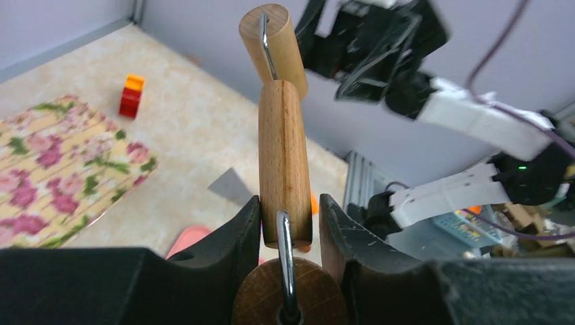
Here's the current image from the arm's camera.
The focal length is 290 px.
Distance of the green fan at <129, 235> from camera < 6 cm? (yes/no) Green fan not visible
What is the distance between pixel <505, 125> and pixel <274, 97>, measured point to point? 42.2 cm
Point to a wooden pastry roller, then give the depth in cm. <285, 149>, 14.0 cm
